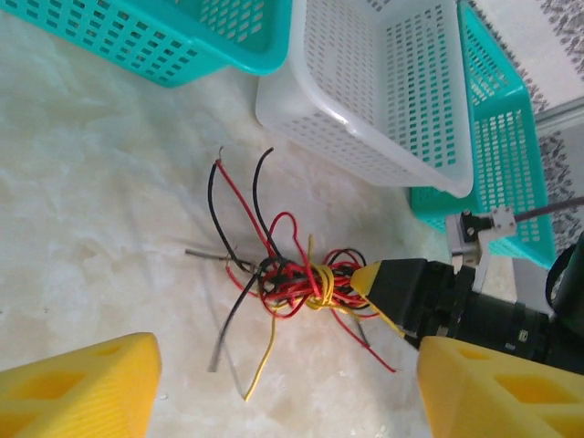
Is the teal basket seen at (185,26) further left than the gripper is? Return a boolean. True
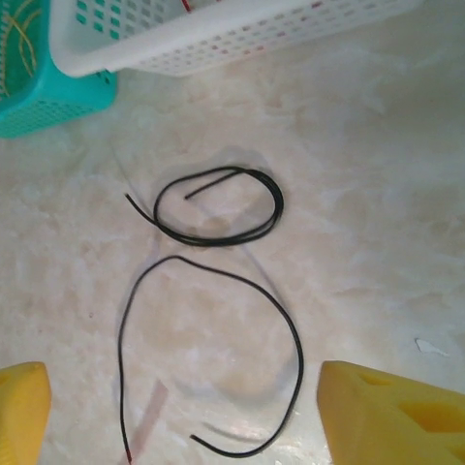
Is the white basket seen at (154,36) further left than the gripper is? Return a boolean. True
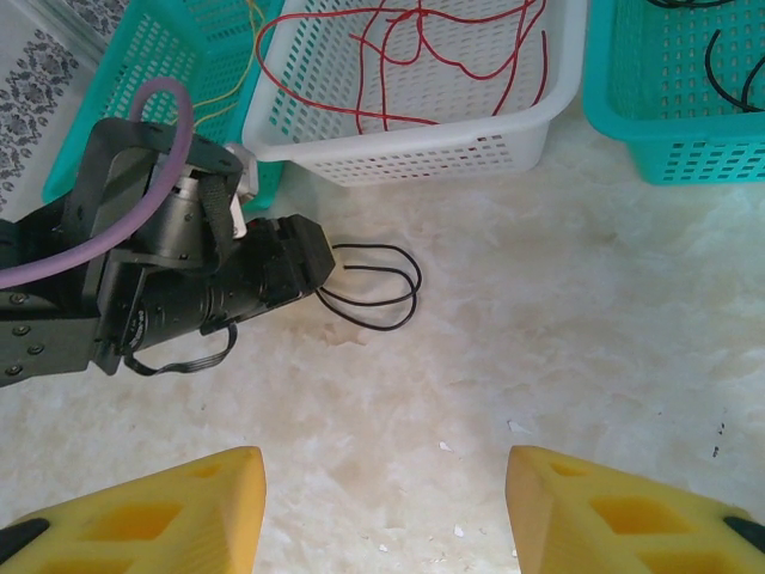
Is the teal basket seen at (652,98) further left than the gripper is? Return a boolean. False
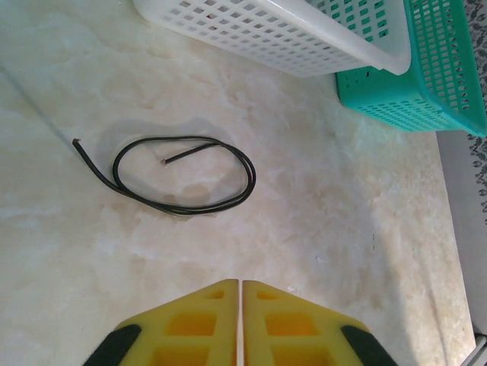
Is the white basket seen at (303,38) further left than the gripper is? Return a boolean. False
